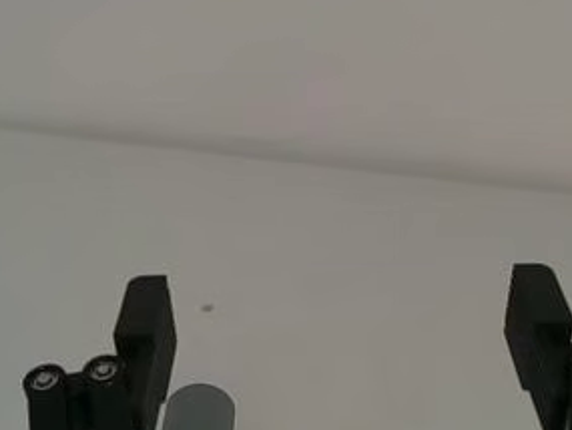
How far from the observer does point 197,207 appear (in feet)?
1.49

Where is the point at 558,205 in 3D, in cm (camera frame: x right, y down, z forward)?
(16.1, -0.5, 46.0)

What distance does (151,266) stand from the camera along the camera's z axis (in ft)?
1.34

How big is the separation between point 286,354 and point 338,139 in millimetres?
178

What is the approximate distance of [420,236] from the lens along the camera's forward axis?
1.421ft

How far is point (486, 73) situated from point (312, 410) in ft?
0.74

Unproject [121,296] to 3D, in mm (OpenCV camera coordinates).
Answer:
(-80, 40, 390)

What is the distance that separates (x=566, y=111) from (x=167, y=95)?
24.5 cm

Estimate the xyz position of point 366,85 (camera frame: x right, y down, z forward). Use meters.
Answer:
(0.048, -0.078, 0.470)

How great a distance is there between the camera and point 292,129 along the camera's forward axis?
0.50 metres

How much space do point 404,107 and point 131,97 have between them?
17.7 cm

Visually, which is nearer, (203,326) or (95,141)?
(203,326)

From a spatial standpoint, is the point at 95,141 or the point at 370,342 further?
the point at 95,141

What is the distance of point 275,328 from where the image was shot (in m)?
0.37

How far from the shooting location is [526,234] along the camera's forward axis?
434 millimetres

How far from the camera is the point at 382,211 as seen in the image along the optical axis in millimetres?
451

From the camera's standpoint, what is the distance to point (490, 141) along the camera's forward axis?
0.47 m

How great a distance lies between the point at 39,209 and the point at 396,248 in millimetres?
202

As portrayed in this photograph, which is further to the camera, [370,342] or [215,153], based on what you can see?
[215,153]

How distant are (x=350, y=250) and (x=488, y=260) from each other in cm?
7.3

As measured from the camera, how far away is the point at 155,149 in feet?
1.67
